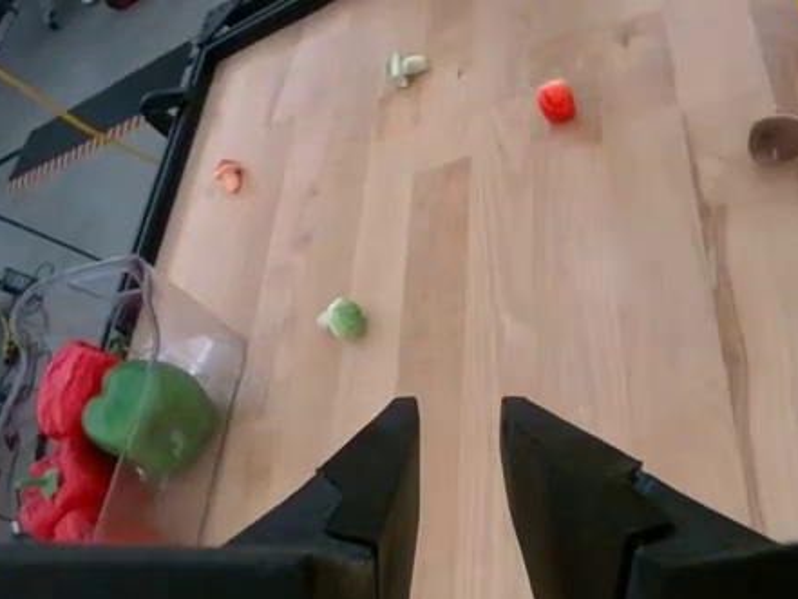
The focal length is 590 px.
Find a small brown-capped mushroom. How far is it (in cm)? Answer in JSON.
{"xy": [780, 134], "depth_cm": 29.7}
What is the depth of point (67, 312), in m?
0.499
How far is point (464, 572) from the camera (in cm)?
30.6
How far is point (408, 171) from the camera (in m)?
0.461
